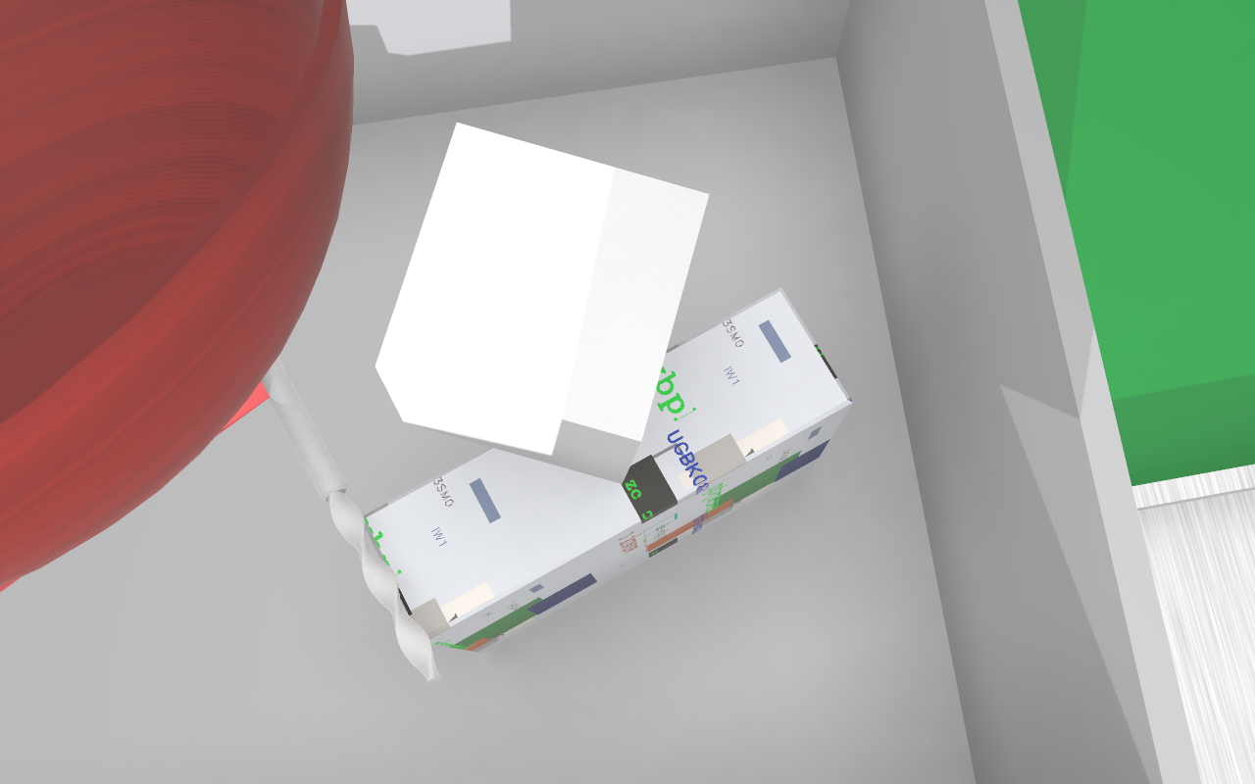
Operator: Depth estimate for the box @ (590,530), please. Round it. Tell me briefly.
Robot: 23 cm from the camera.
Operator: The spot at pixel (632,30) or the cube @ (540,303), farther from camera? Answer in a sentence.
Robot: My answer is the spot at pixel (632,30).
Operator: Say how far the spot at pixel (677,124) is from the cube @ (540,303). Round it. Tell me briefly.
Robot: Roughly 15 cm.
